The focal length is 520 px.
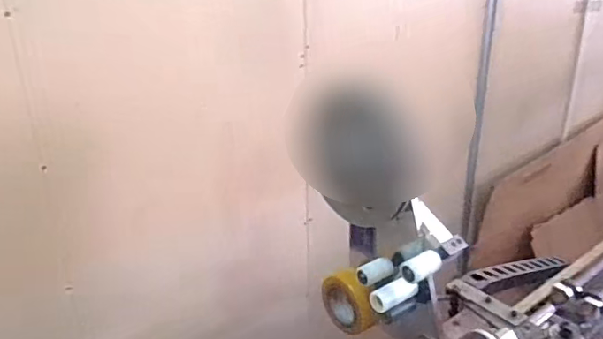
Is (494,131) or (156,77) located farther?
(494,131)

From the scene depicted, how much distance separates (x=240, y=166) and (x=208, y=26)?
358mm

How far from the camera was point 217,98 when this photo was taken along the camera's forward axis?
1.171m

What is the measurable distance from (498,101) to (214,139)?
1176 mm

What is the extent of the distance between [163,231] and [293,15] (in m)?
0.607

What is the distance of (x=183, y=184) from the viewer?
1253 millimetres

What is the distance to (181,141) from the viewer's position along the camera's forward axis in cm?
119.4

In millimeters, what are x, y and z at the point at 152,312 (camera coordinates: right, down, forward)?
(-383, 370, 1326)

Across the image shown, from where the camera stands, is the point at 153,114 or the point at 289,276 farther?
the point at 289,276

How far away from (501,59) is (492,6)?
0.331m

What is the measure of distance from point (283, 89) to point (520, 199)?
128.5cm

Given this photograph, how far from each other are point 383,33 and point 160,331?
0.960 meters

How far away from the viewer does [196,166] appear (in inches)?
49.13

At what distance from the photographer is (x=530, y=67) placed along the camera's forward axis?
6.212 ft

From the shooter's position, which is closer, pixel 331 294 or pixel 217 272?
pixel 331 294

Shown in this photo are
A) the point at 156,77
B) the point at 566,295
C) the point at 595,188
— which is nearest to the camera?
the point at 566,295

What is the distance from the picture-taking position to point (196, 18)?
1.072 m

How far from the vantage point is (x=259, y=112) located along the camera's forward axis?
1.217 meters

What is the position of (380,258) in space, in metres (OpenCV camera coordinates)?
(0.138, 0.155, 0.902)

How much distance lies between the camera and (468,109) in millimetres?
1647

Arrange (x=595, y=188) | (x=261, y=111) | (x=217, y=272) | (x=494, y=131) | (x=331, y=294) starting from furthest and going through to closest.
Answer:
(x=595, y=188), (x=494, y=131), (x=217, y=272), (x=261, y=111), (x=331, y=294)

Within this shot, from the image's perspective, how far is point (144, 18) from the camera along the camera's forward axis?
1.015m

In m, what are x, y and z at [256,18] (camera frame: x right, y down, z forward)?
(-0.097, -0.328, 1.123)
